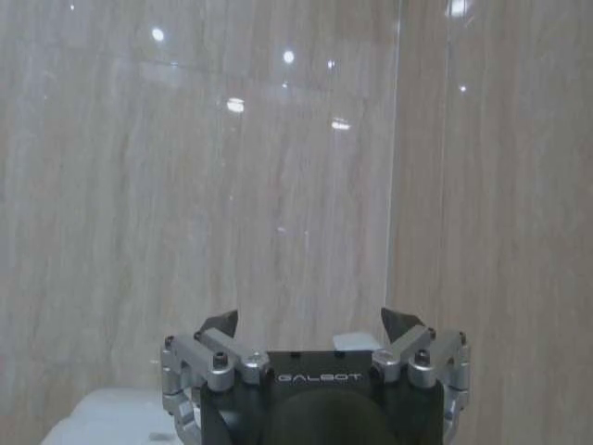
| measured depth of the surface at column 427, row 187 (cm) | 63.9 |
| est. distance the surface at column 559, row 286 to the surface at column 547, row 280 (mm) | 16 |
